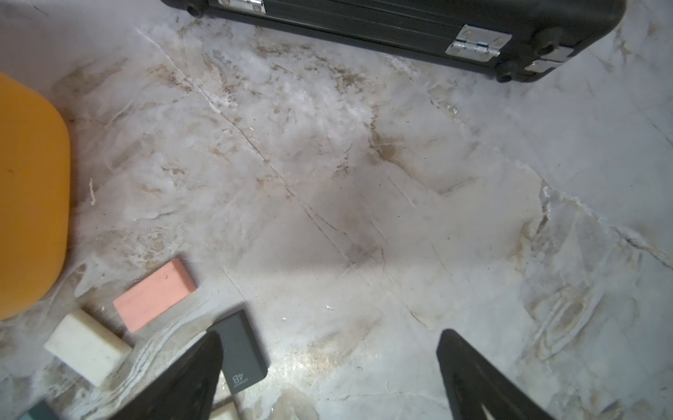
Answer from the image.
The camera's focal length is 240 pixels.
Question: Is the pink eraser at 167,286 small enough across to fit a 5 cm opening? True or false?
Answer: true

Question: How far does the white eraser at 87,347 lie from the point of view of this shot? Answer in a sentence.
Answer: From the viewpoint of this photo, the white eraser at 87,347 is 15.2 cm away.

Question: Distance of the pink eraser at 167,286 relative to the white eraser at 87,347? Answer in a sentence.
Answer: Between the white eraser at 87,347 and the pink eraser at 167,286, the distance is 5.9 cm.

